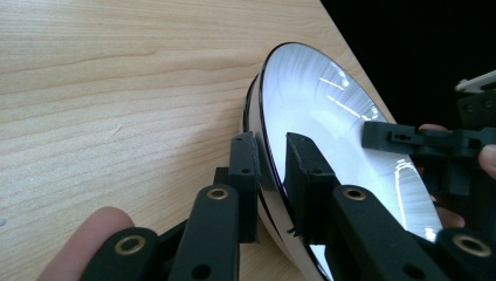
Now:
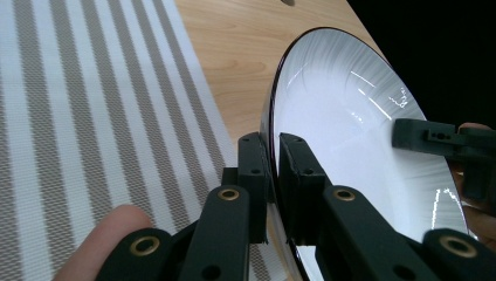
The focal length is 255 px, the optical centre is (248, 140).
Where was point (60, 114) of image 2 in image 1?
out of view
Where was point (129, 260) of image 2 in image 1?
on the gripper
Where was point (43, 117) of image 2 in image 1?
out of view
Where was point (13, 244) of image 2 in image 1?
out of view
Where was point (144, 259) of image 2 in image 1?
on the gripper
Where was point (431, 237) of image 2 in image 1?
on the gripper
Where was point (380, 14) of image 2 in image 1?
out of view
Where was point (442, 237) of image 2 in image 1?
on the gripper
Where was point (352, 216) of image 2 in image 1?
on the gripper
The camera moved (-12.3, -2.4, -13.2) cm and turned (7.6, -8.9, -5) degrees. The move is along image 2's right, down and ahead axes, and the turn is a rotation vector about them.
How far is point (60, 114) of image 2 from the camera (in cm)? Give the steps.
Match in image 1: out of view, so can't triangulate
Depth by eye: about 17.0 cm
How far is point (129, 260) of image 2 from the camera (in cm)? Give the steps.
Match in image 1: it moves with the camera, so can't triangulate
Depth by eye: about 5.3 cm
